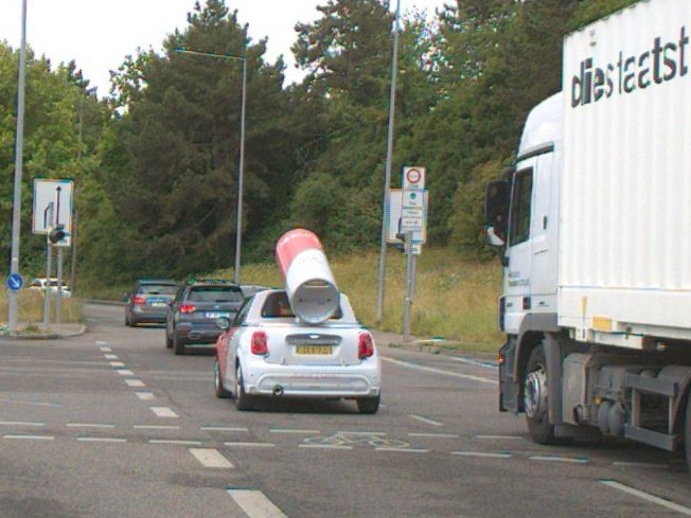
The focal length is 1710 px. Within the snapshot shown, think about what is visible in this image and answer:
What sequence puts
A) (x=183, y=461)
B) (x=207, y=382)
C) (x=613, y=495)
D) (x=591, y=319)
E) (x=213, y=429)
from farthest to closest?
(x=207, y=382)
(x=213, y=429)
(x=591, y=319)
(x=183, y=461)
(x=613, y=495)

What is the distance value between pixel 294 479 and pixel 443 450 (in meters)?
3.14

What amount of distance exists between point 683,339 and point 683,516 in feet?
11.6

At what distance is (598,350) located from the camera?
16.2m

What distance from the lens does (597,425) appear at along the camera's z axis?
15.7 metres

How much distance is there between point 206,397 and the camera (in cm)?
2277

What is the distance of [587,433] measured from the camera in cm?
1609

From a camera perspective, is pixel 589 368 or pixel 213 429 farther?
pixel 213 429

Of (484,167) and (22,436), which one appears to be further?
(484,167)

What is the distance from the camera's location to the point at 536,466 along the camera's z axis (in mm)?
14574

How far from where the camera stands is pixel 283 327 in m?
20.0

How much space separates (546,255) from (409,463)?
3309 millimetres

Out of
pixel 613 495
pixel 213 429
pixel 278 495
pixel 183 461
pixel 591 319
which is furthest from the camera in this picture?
pixel 213 429

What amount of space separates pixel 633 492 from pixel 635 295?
1.95 metres

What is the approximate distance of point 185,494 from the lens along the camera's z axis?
11998 millimetres

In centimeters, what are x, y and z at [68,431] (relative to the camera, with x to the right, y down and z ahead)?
(-271, 162, 1660)

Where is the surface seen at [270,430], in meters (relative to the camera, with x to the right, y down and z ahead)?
(-0.76, 1.66, 17.44)

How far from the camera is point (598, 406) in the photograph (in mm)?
15534

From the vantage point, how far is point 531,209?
17740 millimetres

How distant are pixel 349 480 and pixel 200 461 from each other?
64.4 inches

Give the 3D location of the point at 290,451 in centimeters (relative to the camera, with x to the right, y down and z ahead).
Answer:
(-49, 163, 1525)

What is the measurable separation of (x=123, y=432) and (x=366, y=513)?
591cm

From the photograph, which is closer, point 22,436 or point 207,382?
point 22,436
